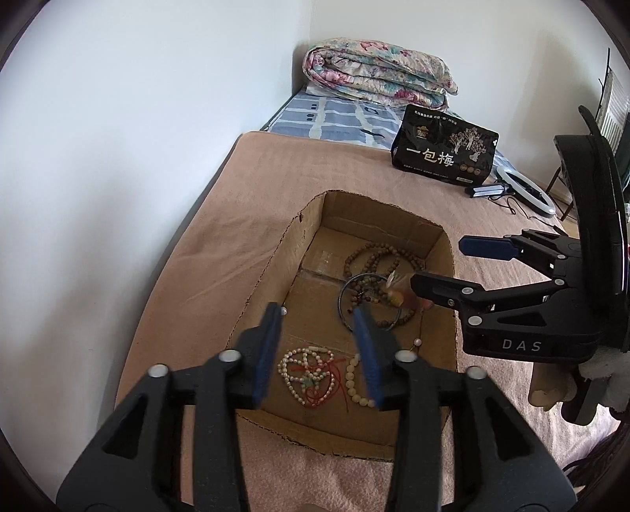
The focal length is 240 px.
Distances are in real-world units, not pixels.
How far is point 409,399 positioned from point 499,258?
6.58 inches

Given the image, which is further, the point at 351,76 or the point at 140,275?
the point at 351,76

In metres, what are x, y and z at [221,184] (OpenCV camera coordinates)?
(-0.164, -0.110, 0.387)

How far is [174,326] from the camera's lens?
0.718ft

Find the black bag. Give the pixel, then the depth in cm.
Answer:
(445,151), 43.8 cm

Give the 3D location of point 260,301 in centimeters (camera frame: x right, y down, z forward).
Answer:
(-4.8, 4.5, 20.2)

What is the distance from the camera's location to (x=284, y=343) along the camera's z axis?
0.221 metres

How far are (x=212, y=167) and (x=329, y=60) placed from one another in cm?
85.0

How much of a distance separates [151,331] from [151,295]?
0.046 metres

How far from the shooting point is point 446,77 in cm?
77.9

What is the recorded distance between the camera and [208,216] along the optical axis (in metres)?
0.334

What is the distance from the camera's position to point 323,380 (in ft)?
0.649

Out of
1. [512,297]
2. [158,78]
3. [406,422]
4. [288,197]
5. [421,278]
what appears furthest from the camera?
[288,197]

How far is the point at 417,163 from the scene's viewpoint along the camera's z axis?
0.471 metres

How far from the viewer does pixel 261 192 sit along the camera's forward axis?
38.3 cm

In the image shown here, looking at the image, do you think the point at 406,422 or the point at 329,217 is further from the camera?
the point at 329,217

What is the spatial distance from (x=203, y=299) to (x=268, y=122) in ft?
2.086

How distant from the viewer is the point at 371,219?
0.997ft
